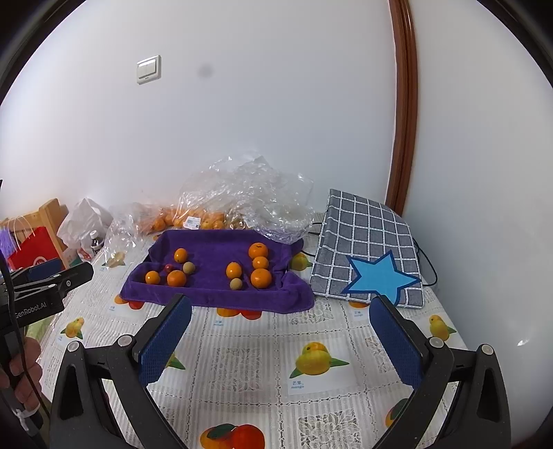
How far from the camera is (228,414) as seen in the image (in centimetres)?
20.0

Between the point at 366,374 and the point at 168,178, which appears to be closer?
the point at 366,374

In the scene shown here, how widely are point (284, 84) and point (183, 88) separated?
1.003 ft

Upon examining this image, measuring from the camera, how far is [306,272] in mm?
452

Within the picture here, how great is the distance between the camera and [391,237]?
478 mm

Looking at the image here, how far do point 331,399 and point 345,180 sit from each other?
2.020 ft

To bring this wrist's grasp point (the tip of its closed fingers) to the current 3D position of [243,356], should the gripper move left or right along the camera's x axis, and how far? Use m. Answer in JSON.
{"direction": "left", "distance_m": 0.058}

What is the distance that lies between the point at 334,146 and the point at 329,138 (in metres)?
0.031

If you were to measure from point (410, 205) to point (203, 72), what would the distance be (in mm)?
769

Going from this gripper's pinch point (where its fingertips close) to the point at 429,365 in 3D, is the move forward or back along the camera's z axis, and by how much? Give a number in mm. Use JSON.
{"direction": "back", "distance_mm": 76}

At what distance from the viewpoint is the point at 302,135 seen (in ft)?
1.919

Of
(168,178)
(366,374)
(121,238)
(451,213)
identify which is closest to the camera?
(366,374)

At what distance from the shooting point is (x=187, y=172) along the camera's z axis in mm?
622

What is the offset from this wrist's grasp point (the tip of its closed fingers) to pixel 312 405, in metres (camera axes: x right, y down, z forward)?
(0.042, 0.190, 0.085)

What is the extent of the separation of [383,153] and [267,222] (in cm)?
45.2

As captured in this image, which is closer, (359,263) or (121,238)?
(359,263)

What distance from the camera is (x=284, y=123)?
56.3 cm

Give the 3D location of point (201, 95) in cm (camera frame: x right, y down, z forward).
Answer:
(-23.4, -41.4, 49.9)

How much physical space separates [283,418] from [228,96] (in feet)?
2.385

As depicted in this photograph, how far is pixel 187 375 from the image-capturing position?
0.802ft

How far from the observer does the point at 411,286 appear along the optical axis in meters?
0.360

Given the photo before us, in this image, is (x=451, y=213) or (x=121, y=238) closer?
(x=451, y=213)

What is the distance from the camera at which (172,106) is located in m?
0.505

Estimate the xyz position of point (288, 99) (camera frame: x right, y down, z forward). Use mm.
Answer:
(23, -393, 525)

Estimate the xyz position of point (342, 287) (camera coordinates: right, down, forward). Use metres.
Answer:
(0.115, 0.098, 0.378)

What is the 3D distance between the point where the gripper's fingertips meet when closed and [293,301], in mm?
242

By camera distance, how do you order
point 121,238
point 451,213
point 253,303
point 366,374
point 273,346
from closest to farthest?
point 366,374 < point 273,346 < point 253,303 < point 451,213 < point 121,238
